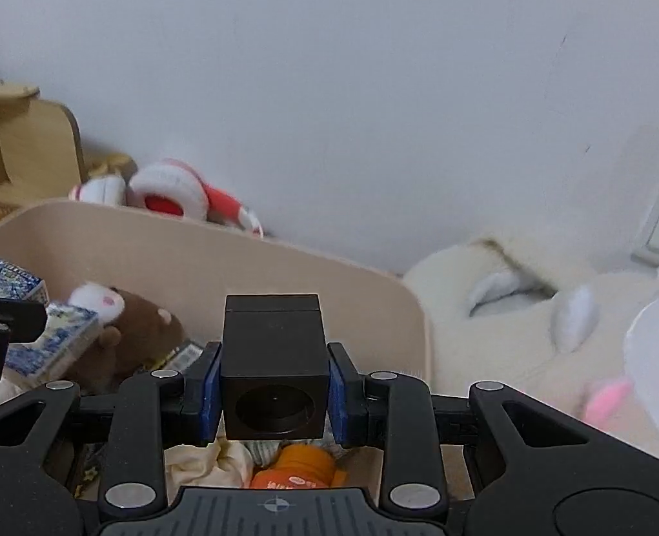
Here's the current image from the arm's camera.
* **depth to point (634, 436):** 0.197 m
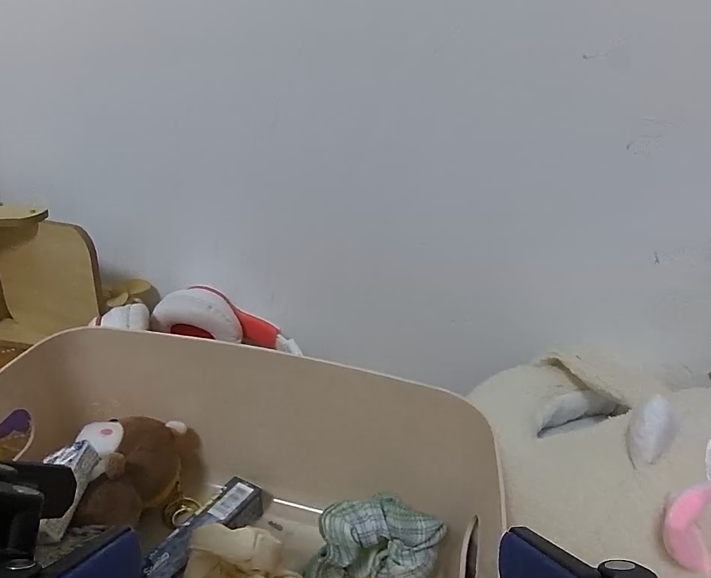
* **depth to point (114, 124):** 0.484 m
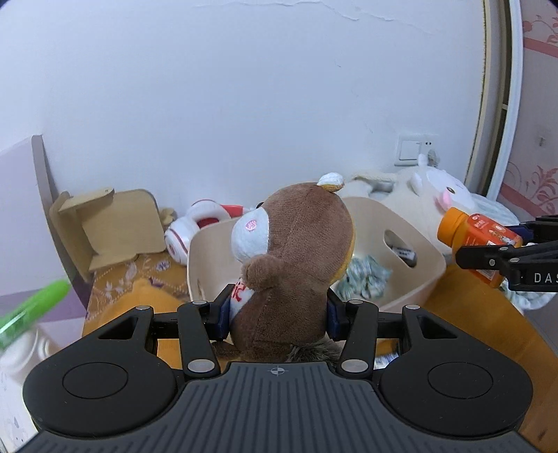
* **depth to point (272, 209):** 0.115 m
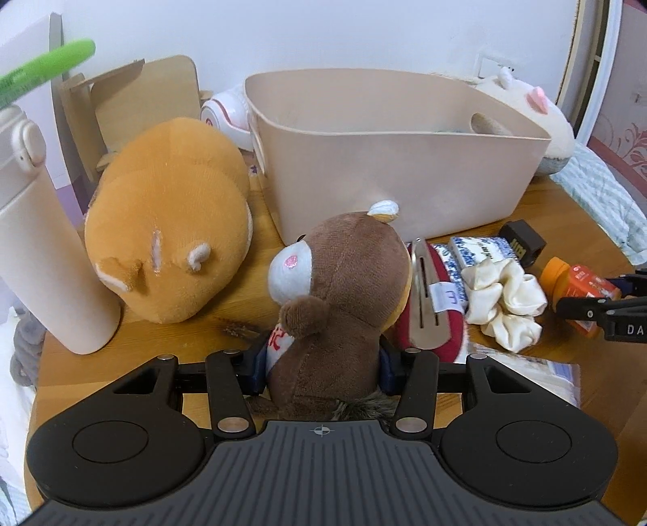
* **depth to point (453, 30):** 0.424 m
